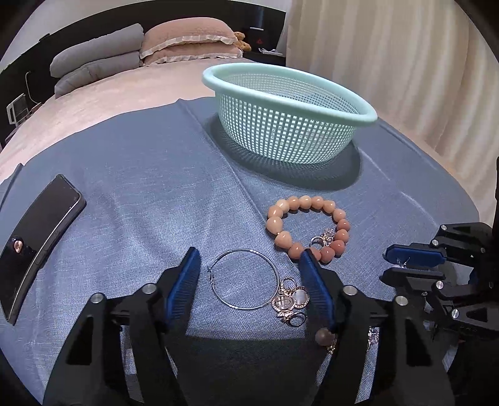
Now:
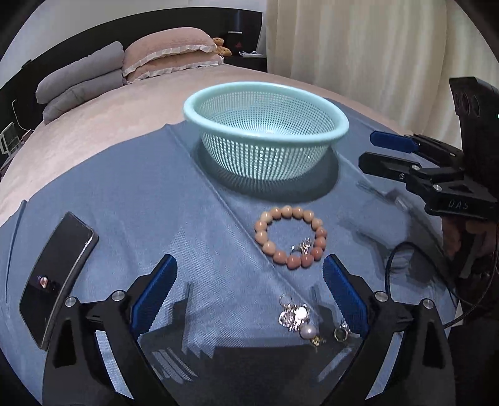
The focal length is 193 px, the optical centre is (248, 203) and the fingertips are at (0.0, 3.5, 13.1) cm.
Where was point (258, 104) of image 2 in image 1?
[279, 88]
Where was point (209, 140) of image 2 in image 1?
[227, 105]
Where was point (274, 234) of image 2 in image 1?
[291, 221]
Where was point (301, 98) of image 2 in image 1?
[324, 87]
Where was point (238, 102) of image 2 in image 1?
[258, 83]
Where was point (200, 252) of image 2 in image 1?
[202, 232]
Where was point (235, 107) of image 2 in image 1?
[256, 86]
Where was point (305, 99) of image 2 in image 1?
[327, 88]
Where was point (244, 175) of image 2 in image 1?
[261, 153]
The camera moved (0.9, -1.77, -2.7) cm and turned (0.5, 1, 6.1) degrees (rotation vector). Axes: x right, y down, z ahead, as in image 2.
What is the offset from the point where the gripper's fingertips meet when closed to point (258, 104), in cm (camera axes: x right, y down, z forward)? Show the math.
Same point in image 1: (279, 88)
Lens distortion: too large to triangulate
Depth: about 29.7 cm
Right of the camera: about 1.6 cm
Down from the camera: about -16.7 cm
From the fingertips = (right, down, depth) - fingertips = (1.6, -16.7, 29.7) - (0.0, 3.5, 13.1) = (1.6, -20.2, 16.6) cm
Between the fingers? no
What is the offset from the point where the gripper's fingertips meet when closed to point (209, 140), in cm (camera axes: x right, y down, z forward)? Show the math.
Same point in image 1: (227, 105)
Lens distortion: too large to triangulate
Depth: about 19.4 cm
Right of the camera: about -4.1 cm
Down from the camera: about -6.7 cm
From the fingertips = (right, down, depth) - fingertips = (-4.1, -6.7, 19.4) - (0.0, 3.5, 13.1) = (-4.1, -10.2, 6.3) cm
Between the fingers? no
